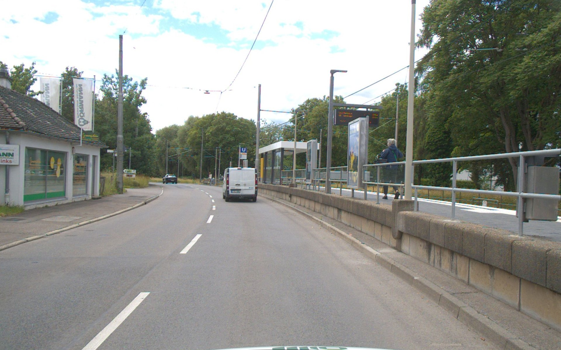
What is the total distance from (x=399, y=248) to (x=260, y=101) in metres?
35.3

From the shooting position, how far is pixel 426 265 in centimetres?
749

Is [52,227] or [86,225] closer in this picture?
[52,227]

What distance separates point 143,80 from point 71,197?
3592 centimetres

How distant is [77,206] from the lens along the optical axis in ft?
65.2

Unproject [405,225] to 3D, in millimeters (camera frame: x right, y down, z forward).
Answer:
(2190, 930, 8597)

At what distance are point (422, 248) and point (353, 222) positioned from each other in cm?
513

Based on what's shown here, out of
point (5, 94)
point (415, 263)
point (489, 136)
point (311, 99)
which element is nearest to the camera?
point (415, 263)

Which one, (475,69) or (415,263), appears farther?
(475,69)

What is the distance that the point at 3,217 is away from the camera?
46.1ft

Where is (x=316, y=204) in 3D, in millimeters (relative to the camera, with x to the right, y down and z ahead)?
(1262, 1243, 19296)

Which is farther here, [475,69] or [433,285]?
[475,69]

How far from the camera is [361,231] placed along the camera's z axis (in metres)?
12.2

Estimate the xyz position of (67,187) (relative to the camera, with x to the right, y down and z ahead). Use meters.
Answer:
(-9.37, 0.63, 20.33)

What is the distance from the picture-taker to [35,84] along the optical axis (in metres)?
24.7

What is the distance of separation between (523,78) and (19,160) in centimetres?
2250

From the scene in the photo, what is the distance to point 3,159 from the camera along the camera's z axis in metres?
15.4

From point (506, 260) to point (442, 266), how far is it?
208cm

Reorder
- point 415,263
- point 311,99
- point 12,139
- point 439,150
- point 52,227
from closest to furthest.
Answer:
1. point 415,263
2. point 52,227
3. point 12,139
4. point 439,150
5. point 311,99

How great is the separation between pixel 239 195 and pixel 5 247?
17.4 metres

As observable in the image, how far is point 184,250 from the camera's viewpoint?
9.48 m

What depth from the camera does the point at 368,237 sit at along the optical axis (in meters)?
10.9

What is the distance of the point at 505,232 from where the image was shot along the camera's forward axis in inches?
233
